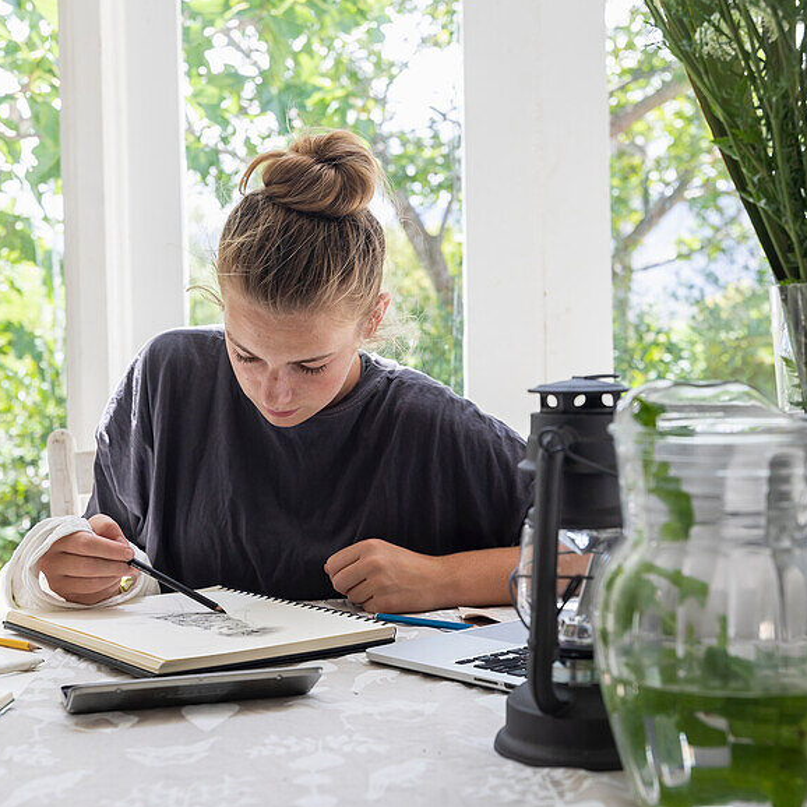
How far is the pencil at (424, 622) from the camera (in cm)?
116.9
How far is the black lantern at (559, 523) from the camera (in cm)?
73.8
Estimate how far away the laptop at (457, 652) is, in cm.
99.3
